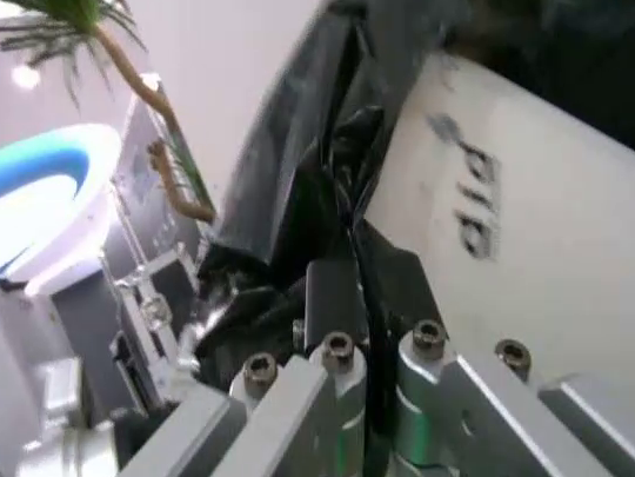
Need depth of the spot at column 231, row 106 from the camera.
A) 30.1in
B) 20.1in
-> A
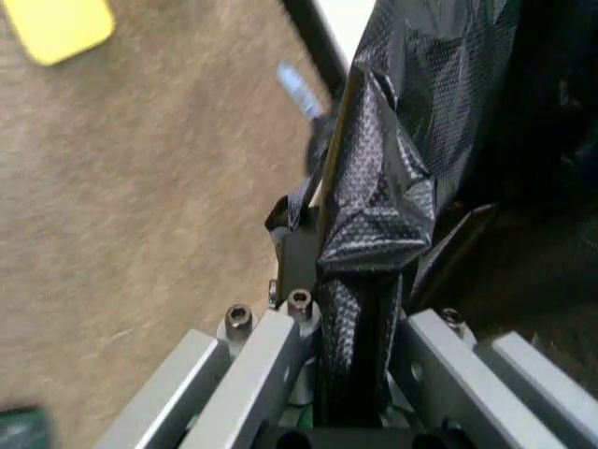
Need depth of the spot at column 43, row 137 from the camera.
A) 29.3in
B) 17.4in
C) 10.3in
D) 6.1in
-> C
